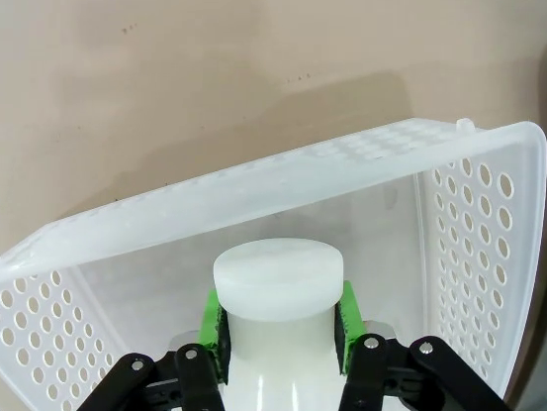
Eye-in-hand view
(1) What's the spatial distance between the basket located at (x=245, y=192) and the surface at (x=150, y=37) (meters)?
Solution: 0.093 m
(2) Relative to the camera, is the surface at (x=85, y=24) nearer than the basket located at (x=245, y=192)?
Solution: no
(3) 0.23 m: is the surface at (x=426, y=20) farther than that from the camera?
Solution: no
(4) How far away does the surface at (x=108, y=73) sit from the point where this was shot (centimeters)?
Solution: 13.5 cm
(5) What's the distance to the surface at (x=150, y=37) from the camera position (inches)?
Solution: 5.2 in
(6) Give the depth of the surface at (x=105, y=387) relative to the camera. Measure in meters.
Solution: 0.087 m
